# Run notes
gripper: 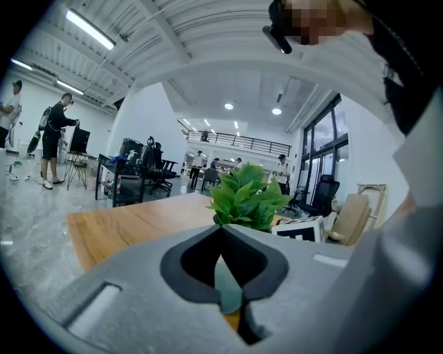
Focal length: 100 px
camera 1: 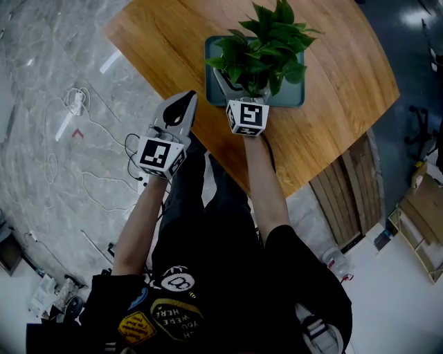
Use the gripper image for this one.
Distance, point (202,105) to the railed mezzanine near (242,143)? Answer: 3.64 meters
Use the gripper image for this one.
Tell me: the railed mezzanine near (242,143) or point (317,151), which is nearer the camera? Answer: Point (317,151)
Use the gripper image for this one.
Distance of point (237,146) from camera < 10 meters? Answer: Yes
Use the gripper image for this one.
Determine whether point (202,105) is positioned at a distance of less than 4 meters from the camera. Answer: No
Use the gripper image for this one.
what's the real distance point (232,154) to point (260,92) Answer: 3.81 meters
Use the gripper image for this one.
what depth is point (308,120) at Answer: 4.18 meters
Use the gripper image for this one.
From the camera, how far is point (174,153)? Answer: 4.78 meters
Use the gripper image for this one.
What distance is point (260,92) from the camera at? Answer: 4.21 meters
